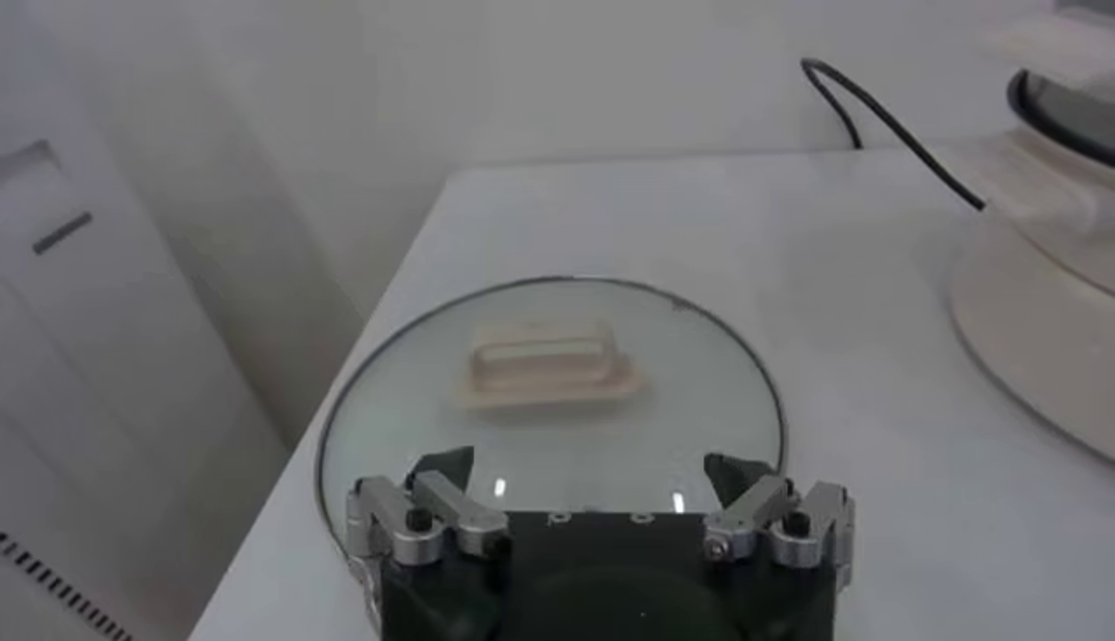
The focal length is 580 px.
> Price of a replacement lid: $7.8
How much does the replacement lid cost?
$7.8
> The thing @ column 540, row 368 — how wide is it in reality? Report lengths in cm. Number only.
4.6
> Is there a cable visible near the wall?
Yes, a cable runs along the surface near the wall.
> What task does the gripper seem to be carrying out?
It seems to be reaching for a round glass lid to pick it up by its handle.
> i need the depth for the thing @ column 540, row 368
Report lengths in cm. Number only.
32.7
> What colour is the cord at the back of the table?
The cord is black.
